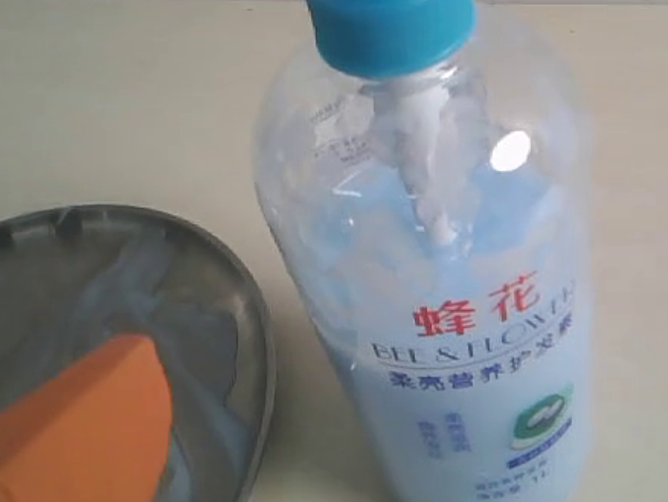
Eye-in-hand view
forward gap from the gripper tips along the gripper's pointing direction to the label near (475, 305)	2 inches
